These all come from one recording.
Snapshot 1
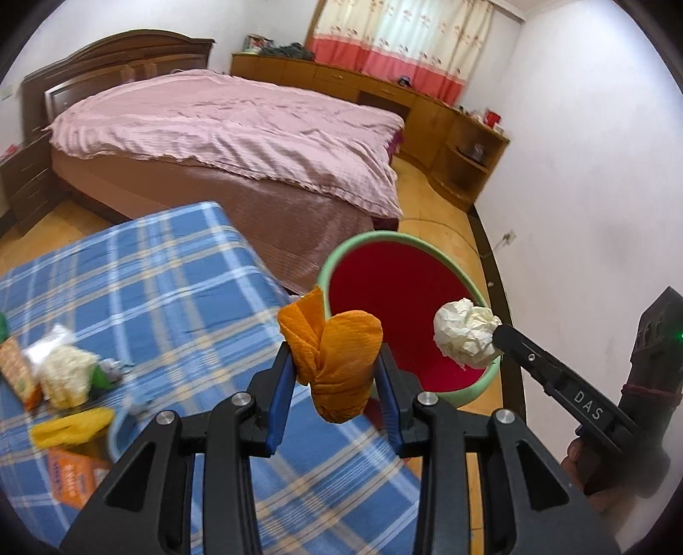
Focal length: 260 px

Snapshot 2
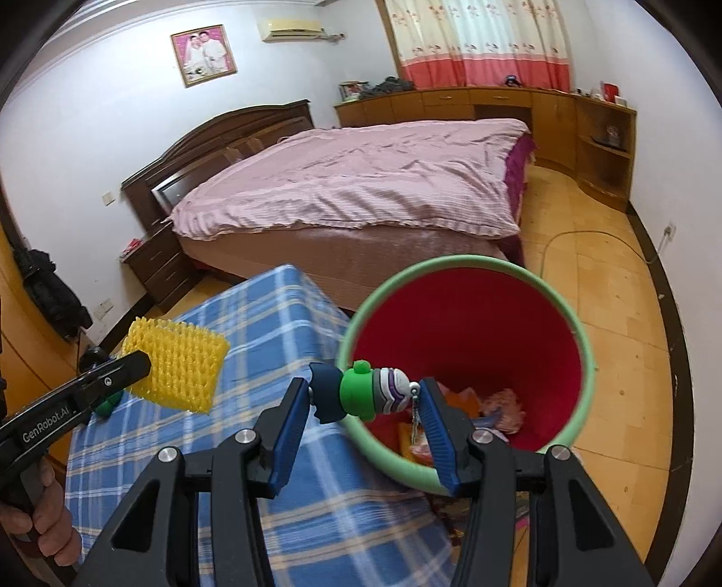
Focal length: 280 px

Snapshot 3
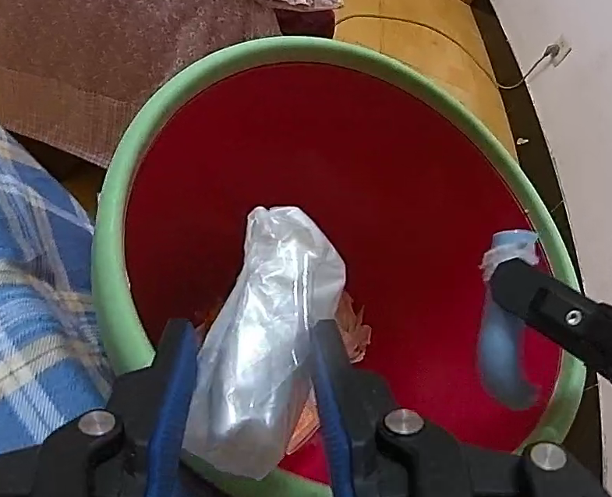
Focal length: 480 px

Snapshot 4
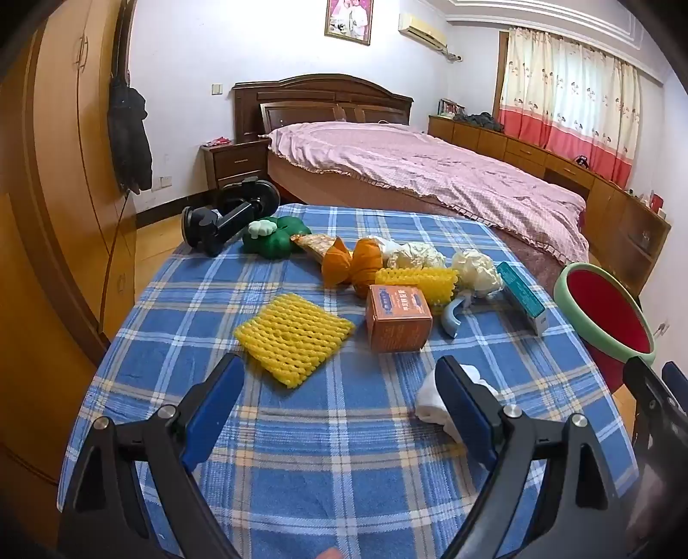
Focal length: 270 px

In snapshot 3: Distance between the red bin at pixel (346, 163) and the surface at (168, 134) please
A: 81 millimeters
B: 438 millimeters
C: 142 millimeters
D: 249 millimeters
C
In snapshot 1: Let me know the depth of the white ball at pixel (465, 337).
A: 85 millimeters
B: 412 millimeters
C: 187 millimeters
C
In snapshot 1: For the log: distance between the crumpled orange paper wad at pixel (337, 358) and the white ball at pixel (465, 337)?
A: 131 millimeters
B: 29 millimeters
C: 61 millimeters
A
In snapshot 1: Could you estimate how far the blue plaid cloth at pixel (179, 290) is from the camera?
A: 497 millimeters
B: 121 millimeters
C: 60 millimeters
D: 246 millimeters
D
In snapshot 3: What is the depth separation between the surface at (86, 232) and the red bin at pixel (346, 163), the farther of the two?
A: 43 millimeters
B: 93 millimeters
A
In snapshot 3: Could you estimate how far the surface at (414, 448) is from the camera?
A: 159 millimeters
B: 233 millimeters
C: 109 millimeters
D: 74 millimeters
D
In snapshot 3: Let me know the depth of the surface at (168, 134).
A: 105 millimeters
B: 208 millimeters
B
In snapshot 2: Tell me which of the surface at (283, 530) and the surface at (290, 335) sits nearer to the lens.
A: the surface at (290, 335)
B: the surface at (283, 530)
B
